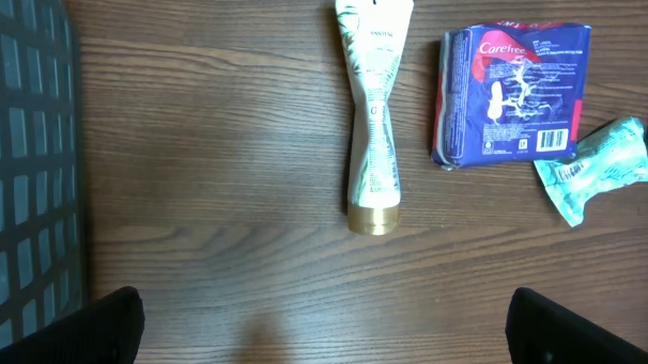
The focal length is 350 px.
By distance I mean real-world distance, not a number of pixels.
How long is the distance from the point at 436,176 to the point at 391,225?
0.089m

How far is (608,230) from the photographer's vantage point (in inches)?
16.05

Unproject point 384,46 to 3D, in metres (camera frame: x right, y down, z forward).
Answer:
(0.050, -0.113, 0.290)

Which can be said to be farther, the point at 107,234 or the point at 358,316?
the point at 358,316

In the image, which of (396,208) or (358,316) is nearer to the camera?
(396,208)

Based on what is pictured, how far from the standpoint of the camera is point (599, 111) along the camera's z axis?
0.386 m

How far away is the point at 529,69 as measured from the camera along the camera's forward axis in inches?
11.65

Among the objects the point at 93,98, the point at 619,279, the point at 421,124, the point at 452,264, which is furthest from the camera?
the point at 619,279

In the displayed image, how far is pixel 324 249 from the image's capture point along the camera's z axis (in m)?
0.346

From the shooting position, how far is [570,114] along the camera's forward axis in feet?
1.023

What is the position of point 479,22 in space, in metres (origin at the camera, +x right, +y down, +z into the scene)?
(0.155, -0.159, 0.348)

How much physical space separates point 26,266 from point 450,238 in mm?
353

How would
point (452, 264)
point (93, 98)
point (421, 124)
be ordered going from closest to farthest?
point (93, 98)
point (421, 124)
point (452, 264)

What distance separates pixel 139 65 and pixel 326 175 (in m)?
0.191

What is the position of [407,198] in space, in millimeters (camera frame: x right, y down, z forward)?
(86, 16, 356)

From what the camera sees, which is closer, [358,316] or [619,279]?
[358,316]

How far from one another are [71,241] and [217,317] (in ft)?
0.480

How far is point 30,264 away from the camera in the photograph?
0.196 meters

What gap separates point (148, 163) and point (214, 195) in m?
0.064

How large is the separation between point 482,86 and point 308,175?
0.560 ft

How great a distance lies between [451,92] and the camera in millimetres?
304

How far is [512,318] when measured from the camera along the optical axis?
0.288ft

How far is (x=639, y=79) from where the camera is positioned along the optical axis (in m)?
0.390
